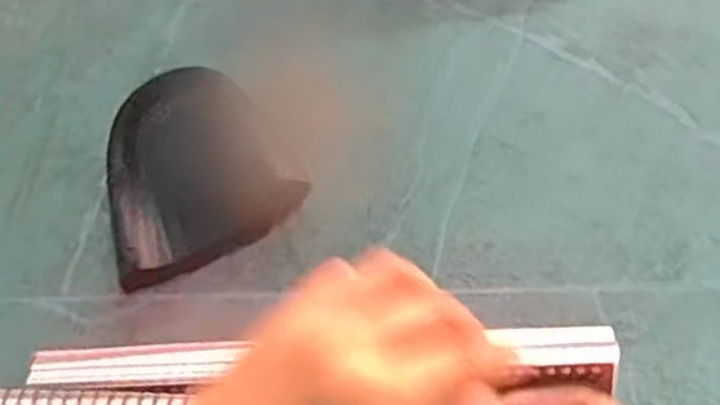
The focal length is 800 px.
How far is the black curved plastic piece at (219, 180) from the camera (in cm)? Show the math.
Endpoints: (116, 275), (308, 181)
Actual span ≈ 11.2 cm
Span in pixels = √((308 − 116)² + (275 − 181)²) = 214 px
Distance = focal length × actual span ÷ span in pixels = 800 × 11.2 ÷ 214 = 41.9 cm
